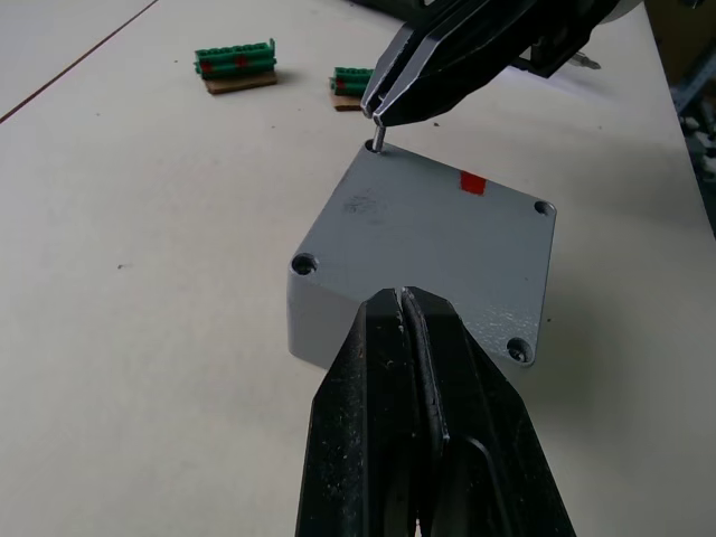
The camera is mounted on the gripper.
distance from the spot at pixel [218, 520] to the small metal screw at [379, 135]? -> 142 mm
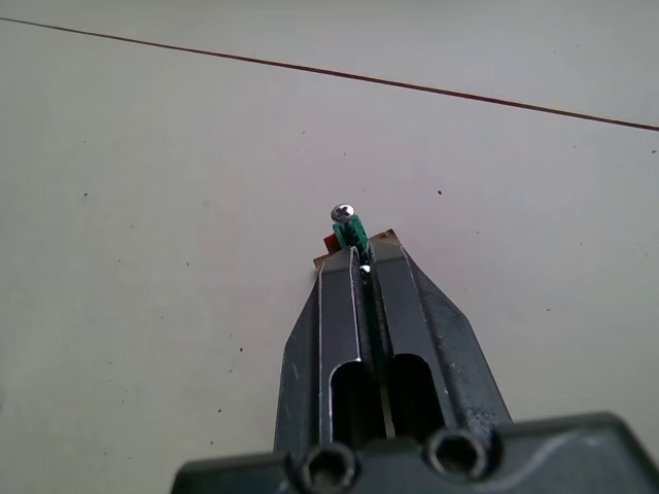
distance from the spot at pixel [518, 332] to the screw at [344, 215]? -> 52 mm
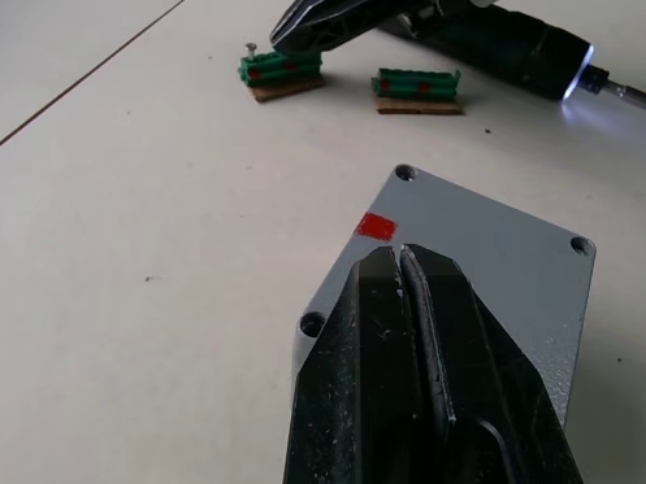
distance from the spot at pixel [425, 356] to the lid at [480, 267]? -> 88 mm
